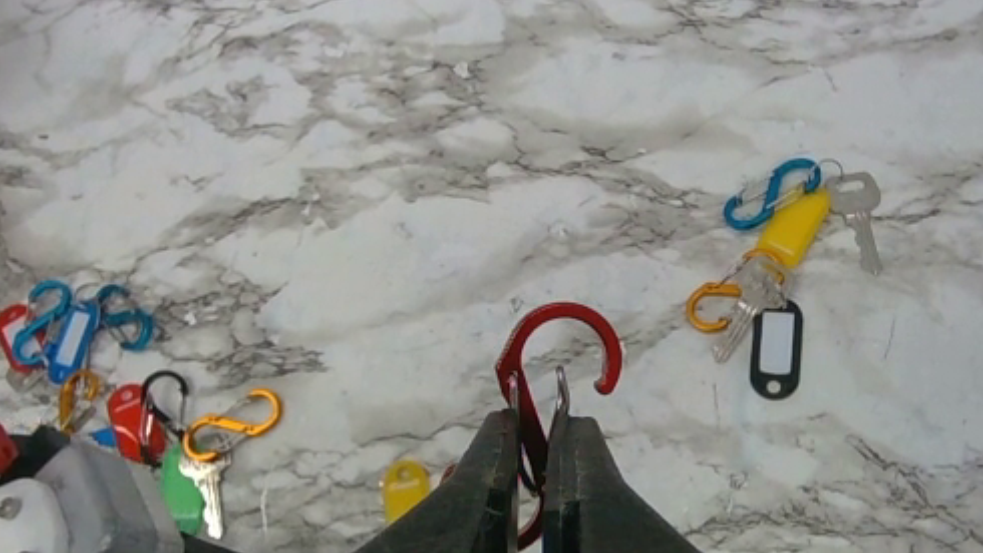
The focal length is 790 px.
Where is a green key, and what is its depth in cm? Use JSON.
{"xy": [179, 483], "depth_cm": 39.4}
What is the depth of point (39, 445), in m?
0.21
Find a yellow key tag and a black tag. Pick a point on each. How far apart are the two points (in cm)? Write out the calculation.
Yellow key tag: at (406, 483), depth ≈ 37.4 cm
Black tag: at (777, 329), depth ≈ 36.5 cm
Gap across the image ≈ 18.8 cm
Depth gap = 37.4 − 36.5 = 0.9 cm
Distance = √(gap across the image² + depth gap²) = √(18.8² + 0.9²) = 18.8 cm
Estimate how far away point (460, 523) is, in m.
0.09
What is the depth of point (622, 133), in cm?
41.7
